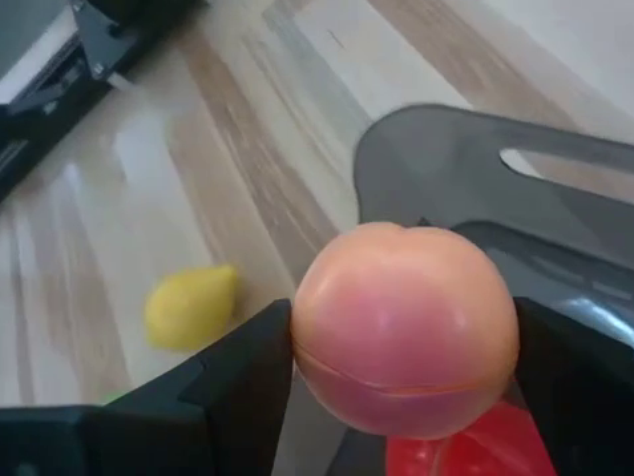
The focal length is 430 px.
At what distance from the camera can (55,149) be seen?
0.420 m

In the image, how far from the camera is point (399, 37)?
0.821 feet

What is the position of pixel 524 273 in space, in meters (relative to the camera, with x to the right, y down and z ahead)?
(0.090, 0.015, 0.178)

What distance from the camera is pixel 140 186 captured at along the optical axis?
33.7 cm

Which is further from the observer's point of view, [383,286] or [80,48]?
[80,48]

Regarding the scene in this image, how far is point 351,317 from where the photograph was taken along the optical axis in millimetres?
86

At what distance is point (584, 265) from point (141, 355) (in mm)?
258

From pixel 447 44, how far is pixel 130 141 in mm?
257

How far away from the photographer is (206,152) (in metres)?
0.309

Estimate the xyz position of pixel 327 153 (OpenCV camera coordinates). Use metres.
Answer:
(0.007, -0.049, 0.253)

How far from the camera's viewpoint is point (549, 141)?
11.4cm

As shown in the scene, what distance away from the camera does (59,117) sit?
402 millimetres

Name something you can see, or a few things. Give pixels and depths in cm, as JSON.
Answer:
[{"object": "peach", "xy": [406, 347], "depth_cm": 8.2}]

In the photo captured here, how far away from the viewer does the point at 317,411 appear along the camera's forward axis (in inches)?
8.28

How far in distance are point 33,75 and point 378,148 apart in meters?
0.482

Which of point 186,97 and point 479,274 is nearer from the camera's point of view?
point 479,274

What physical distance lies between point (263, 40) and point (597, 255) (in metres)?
0.259
